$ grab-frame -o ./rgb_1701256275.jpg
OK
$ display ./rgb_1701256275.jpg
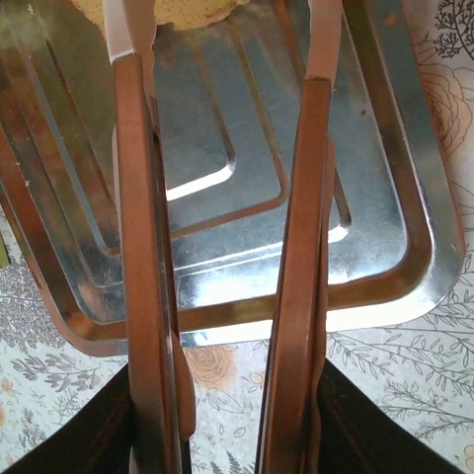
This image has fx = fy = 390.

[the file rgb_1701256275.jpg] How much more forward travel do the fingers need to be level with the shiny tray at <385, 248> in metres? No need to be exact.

0.08 meters

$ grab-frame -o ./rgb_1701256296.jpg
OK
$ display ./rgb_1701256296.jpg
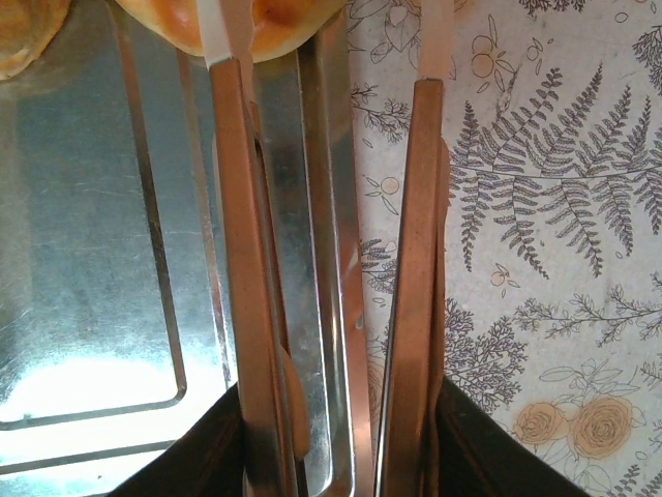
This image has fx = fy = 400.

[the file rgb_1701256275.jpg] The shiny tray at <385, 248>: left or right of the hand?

Right

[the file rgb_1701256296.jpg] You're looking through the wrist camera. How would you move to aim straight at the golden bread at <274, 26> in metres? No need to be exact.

0.02 meters to the left; 0.08 meters up

